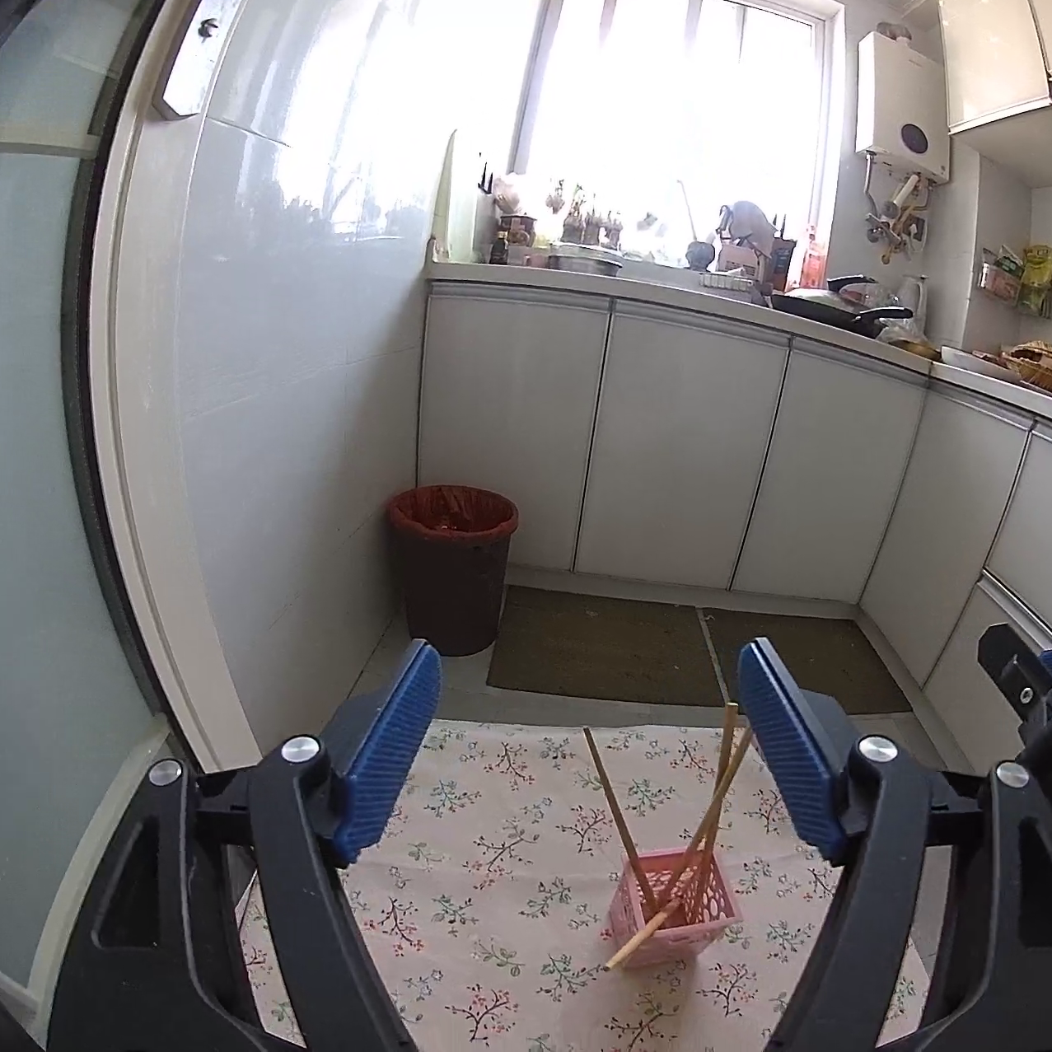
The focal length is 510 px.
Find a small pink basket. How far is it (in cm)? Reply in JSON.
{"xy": [676, 900], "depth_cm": 31.3}
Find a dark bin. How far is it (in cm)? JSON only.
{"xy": [454, 571], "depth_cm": 93.4}
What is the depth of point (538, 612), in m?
1.228
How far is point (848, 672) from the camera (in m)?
1.141
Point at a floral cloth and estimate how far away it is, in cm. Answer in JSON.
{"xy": [495, 814], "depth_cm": 43.7}
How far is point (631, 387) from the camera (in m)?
1.074
